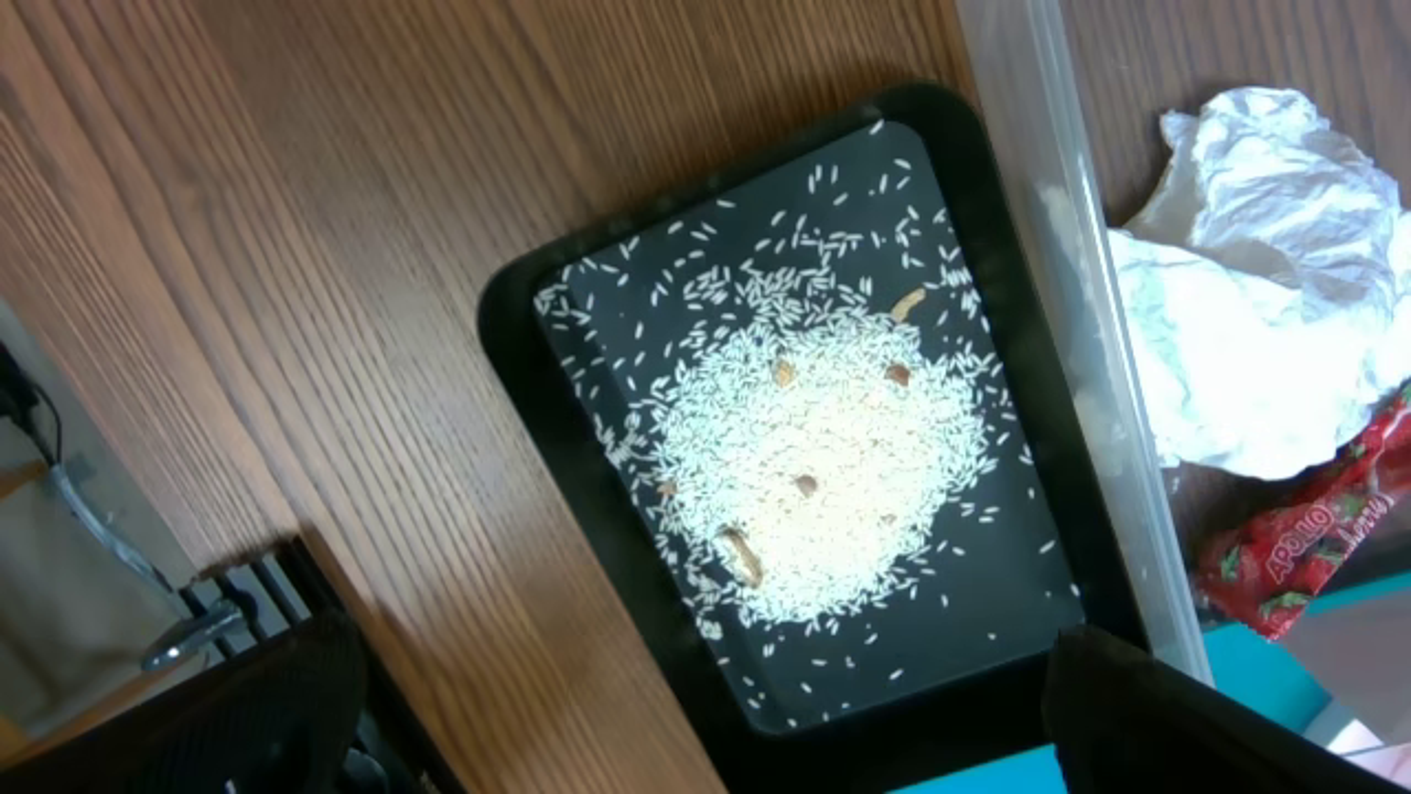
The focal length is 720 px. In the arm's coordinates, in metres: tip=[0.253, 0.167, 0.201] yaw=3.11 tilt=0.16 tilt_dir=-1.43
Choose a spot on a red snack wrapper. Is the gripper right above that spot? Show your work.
Red snack wrapper: pixel (1271, 561)
Where the gripper would land: (726, 327)
Error right in the picture ≈ 0.217 m
Error up in the picture ≈ -0.083 m
Picture right, in the arm's axes = (cos(yaw), sin(yaw)) = (cos(3.11), sin(3.11)) = (-1.000, 0.032)
Picture up, in the arm's axes = (-sin(yaw), cos(yaw)) = (-0.032, -1.000)
Move = error right × picture right + error up × picture up = 0.217 × (-1.000, 0.032) + (-0.083) × (-0.032, -1.000) = (-0.214, 0.090) m
Goal = tip + move = (0.253, 0.167) + (-0.214, 0.090) = (0.039, 0.257) m
Length of the move = √((-0.214)² + 0.090²) = 0.232 m
Lined up (within 0.02 m)? 0.232 ≥ 0.02, so no
